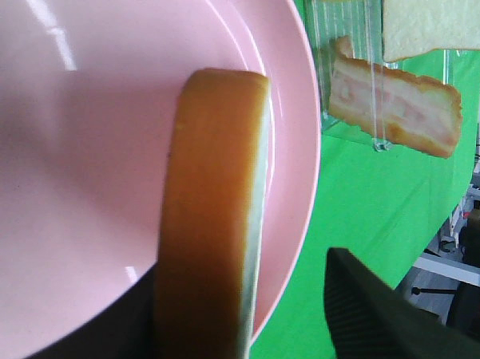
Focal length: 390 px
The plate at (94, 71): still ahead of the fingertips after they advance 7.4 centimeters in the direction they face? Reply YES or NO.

NO

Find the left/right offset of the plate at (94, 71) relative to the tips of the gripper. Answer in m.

0.058 meters to the left

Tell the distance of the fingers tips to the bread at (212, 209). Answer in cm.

Roughly 5.6 centimeters

